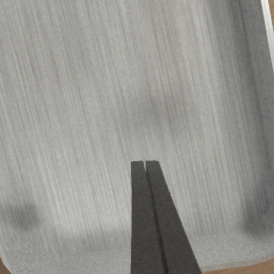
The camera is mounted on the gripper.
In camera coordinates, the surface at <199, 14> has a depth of 20 centimeters.
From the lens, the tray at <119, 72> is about 21 centimeters away.
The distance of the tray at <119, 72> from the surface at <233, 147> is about 10 centimeters.
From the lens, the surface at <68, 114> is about 22 centimeters away.
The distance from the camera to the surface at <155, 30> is 20 centimeters.
